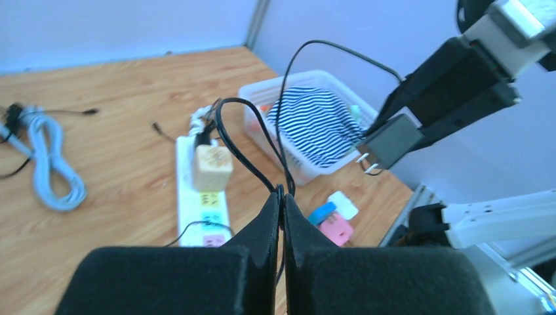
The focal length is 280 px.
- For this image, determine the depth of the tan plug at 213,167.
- Approx. 45.2 cm
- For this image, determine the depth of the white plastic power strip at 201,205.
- Approx. 46.8 cm
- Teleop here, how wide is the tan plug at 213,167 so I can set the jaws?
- Approx. 6.1 cm
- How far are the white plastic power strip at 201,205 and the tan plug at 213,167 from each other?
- Approx. 6.9 cm
